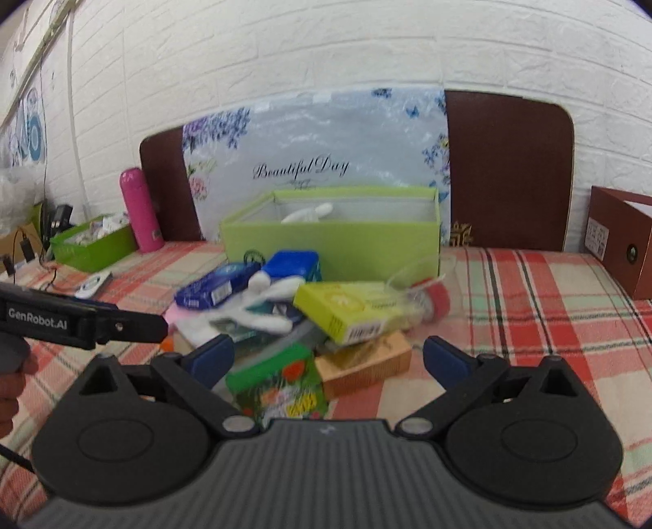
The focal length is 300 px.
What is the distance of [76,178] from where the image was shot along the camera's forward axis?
2.403 ft

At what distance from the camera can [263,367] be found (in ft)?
0.608

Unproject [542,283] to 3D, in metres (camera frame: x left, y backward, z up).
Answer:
(-0.279, -0.319, -0.026)

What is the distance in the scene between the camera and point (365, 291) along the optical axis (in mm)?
293

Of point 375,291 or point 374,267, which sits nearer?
point 375,291

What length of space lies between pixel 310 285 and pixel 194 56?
0.544 metres

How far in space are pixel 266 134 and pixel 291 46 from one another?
0.545 ft

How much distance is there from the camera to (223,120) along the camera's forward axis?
0.488 metres

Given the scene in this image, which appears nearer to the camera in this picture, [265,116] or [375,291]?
[375,291]

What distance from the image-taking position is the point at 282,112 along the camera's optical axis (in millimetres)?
451

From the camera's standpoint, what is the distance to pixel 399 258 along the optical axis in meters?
0.327

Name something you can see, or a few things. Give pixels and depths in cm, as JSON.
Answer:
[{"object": "open lime-green cardboard box", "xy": [338, 239], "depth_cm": 33.9}, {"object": "red-plaid-covered bed", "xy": [529, 309], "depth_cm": 28.5}]

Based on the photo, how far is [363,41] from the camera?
0.382 m

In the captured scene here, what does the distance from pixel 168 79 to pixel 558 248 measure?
827mm

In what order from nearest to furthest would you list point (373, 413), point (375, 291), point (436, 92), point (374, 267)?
point (373, 413) → point (375, 291) → point (374, 267) → point (436, 92)

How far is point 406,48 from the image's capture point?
370mm

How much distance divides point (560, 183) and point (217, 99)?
62.1cm

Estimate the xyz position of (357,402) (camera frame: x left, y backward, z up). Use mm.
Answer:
(-25, -224, -112)
